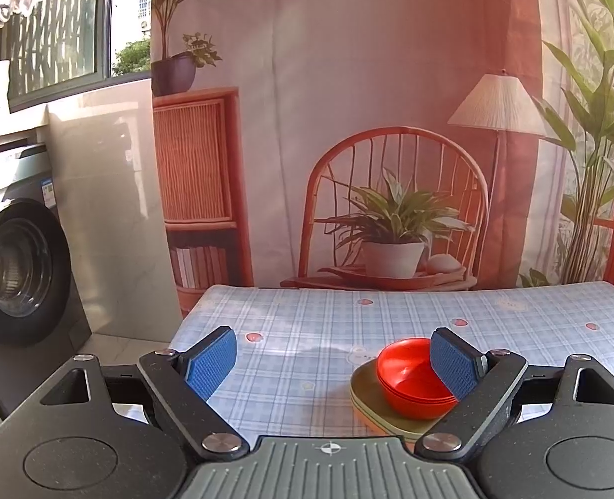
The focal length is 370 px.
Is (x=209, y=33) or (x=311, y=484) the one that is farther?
(x=209, y=33)

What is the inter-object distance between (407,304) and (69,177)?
1280 mm

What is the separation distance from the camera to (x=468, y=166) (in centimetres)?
74.0

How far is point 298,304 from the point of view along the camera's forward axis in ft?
2.344

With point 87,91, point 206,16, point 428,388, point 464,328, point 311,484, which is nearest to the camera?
point 311,484

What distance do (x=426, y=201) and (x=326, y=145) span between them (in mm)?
246

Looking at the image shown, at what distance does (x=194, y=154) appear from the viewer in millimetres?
770

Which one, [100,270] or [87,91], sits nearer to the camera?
[87,91]

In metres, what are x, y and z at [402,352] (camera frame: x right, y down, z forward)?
(0.122, 0.133, 0.458)

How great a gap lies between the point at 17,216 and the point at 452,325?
131.3 cm

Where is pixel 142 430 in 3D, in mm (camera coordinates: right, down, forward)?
(-32, 35, 61)

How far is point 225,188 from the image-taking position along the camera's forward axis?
79.6 centimetres

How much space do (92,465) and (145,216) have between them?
1.317m

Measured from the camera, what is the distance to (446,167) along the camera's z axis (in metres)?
0.744

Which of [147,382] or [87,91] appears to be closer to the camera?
[147,382]

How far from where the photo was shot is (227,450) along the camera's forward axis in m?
0.058

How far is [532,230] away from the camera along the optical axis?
0.787 metres

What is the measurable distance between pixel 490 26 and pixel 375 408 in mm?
752

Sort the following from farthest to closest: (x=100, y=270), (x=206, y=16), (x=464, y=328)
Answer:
1. (x=100, y=270)
2. (x=206, y=16)
3. (x=464, y=328)

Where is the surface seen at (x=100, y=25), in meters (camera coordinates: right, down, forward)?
(-0.814, -0.851, 1.087)

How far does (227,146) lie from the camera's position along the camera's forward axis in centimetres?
76.0

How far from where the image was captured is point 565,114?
2.180 ft

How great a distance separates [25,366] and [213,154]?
3.355 feet
